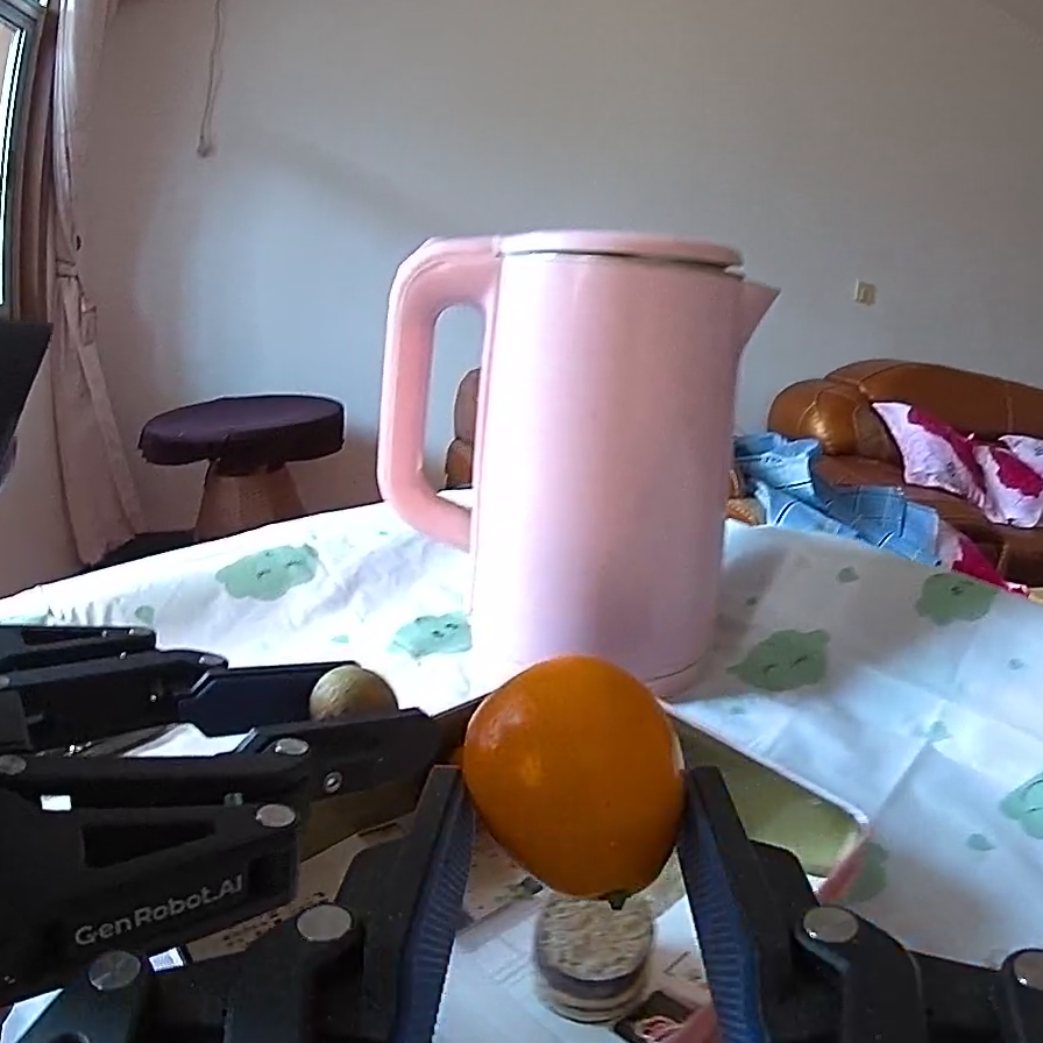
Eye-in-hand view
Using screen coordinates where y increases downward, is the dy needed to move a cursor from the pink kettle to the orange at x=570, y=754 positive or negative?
positive
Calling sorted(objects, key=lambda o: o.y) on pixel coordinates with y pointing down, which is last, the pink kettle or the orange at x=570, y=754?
the orange
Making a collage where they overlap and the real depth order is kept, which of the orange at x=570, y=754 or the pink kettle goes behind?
the pink kettle
